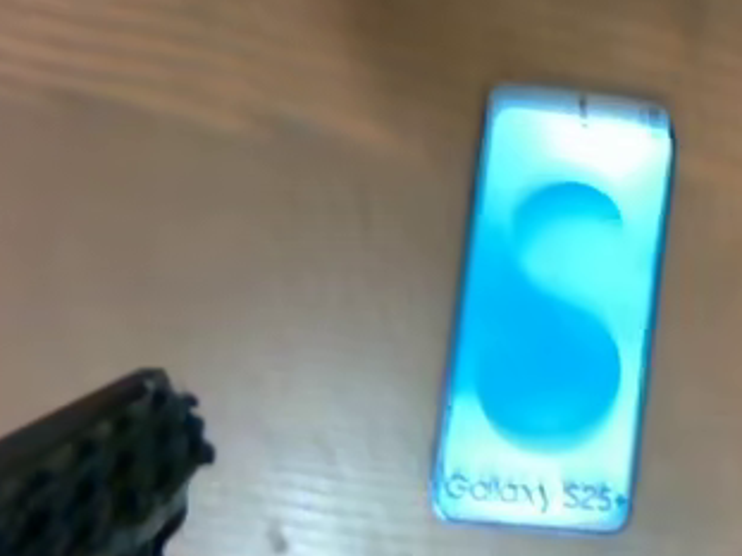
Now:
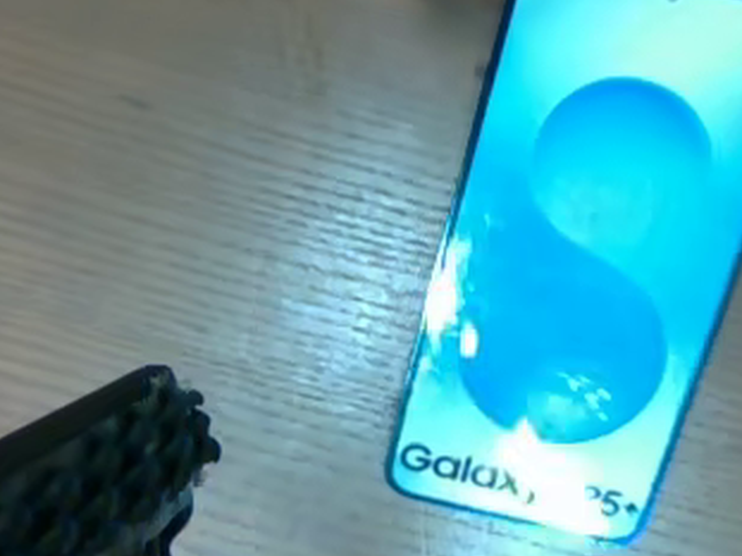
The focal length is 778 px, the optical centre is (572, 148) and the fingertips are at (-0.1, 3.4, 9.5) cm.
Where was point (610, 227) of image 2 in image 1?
[568, 281]
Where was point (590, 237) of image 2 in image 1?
[556, 289]
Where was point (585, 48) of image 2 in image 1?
[533, 166]
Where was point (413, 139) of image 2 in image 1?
[429, 248]
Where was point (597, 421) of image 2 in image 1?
[582, 430]
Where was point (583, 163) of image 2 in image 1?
[544, 241]
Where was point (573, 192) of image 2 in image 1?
[540, 261]
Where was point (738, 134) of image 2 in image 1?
[637, 208]
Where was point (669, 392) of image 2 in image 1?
[626, 397]
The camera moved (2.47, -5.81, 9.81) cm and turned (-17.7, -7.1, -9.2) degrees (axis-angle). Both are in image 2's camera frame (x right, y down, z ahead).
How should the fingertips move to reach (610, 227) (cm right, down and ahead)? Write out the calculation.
In image 1: (568, 281)
Lens distortion: small
Without the rotation = (568, 281) rotated by (17.7, 7.1, 9.2) degrees = (663, 45)
Disparity in y = 45 - 227 = -182 px
Pixels from centre = 45 - 148 = -103 px
Depth = (focal length * move down - pixels from centre * move ahead) / disparity = (778 * (-5.81) - (-103) * 9.81) / (-182) = (-4520.18 - (-1010.43)) / (-182) = -3509.75 / (-182) = 19.3 cm
Right of the camera = (x - centre x) * depth / focal length = (610 - 572) * 19.3 / 778 = 0.9 cm
Down from the camera = (y - centre y) * depth / focal length = (227 - 148) * 19.3 / 778 = 2.0 cm
Offset = (right, down, depth) - fingertips = (0.9, 2.0, 19.3) - (-0.1, 3.4, 9.5) = (1.0, -1.4, 9.8) cm
Would the fingertips close on that exact spot? no
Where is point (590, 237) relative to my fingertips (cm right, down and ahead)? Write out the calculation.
In image 1: (556, 289)
Lens distortion: small
Without the rotation = (556, 289) rotated by (17.7, 7.1, 9.2) degrees = (650, 51)
Disparity in y = 51 - 237 = -186 px
Pixels from centre = 51 - 148 = -97 px
Depth = (focal length * move down - pixels from centre * move ahead) / disparity = (778 * (-5.81) - (-97) * 9.81) / (-186) = (-4520.18 - (-951.57)) / (-186) = -3568.61 / (-186) = 19.2 cm
Right of the camera = (x - centre x) * depth / focal length = (590 - 572) * 19.2 / 778 = 0.4 cm
Down from the camera = (y - centre y) * depth / focal length = (237 - 148) * 19.2 / 778 = 2.2 cm
Offset = (right, down, depth) - fingertips = (0.4, 2.2, 19.2) - (-0.1, 3.4, 9.5) = (0.5, -1.2, 9.7) cm
Would the fingertips close on that exact spot? no
